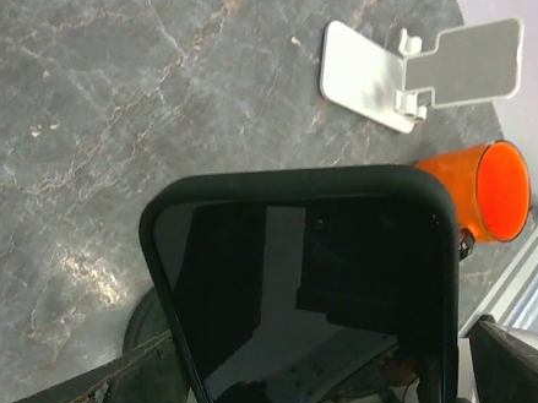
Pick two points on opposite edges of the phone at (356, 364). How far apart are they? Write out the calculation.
Actual span ≈ 7.2 cm
Edge pixels: (185, 364), (456, 364)
Span in pixels = 456 - 185 = 271 px
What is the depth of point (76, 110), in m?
0.274
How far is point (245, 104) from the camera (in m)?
0.345
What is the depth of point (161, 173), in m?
0.307
